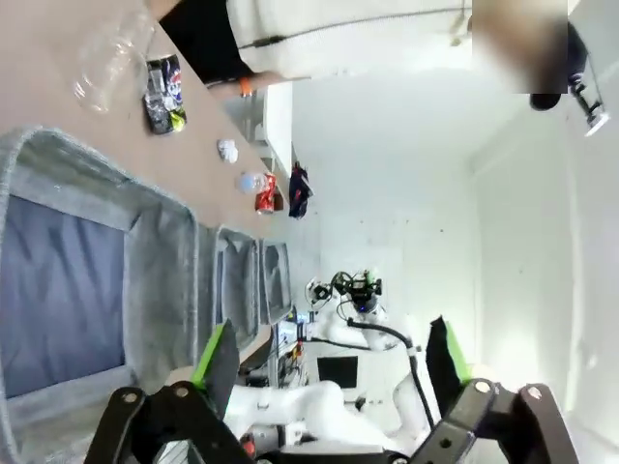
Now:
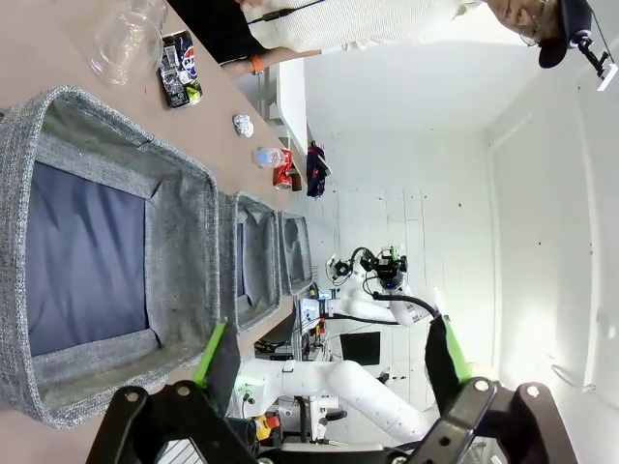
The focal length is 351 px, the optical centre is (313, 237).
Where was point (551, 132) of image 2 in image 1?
[536, 162]
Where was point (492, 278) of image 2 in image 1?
[472, 305]
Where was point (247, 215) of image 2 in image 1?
[227, 243]
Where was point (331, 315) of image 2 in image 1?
[308, 339]
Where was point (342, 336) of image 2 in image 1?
[320, 360]
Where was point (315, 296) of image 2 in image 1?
[293, 318]
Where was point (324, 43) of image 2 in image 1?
[314, 69]
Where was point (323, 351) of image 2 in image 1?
[299, 374]
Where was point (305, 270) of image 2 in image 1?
[284, 297]
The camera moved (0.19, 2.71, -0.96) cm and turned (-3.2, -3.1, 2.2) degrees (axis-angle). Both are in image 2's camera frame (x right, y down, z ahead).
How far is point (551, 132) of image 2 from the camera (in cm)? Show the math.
Same point in image 1: (536, 162)
Lens distortion: too large to triangulate
Depth by eye: about 223.7 cm
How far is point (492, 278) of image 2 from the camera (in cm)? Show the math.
Same point in image 1: (472, 305)
Lens distortion: too large to triangulate
Depth by eye: about 363.3 cm
